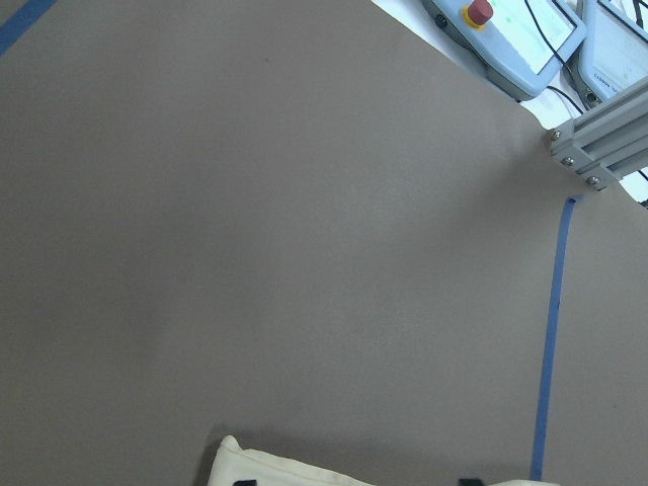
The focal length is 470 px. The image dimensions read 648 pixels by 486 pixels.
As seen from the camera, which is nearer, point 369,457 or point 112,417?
point 112,417

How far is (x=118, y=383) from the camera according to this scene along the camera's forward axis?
8.65 inches

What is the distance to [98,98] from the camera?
25.8 cm

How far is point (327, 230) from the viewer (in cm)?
29.7

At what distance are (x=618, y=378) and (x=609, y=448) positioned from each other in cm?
5.7

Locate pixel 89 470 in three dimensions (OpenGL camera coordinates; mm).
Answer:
(-102, -98, -204)

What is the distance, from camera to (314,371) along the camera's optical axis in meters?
0.264

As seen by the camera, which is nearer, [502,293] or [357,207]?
[357,207]

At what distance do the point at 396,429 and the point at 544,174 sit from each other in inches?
10.42

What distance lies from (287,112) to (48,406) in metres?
0.213

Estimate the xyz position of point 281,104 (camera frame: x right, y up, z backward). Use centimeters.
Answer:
(-2.8, 9.3, -31.2)

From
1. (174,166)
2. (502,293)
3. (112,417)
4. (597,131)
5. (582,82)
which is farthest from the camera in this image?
(582,82)

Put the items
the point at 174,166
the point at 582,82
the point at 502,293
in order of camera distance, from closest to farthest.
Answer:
the point at 174,166, the point at 502,293, the point at 582,82

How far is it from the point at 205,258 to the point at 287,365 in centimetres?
7.3

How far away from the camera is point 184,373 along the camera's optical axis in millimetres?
234

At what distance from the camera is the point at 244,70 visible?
1.007ft

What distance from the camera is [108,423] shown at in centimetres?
21.3

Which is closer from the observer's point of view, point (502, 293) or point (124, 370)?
point (124, 370)

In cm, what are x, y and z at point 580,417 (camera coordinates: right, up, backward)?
(18.6, -12.5, -34.2)

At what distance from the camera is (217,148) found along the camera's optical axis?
0.280 meters

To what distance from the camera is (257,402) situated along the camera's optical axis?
0.804ft

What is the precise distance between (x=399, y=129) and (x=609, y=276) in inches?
9.05

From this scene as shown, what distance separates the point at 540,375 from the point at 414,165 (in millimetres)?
176
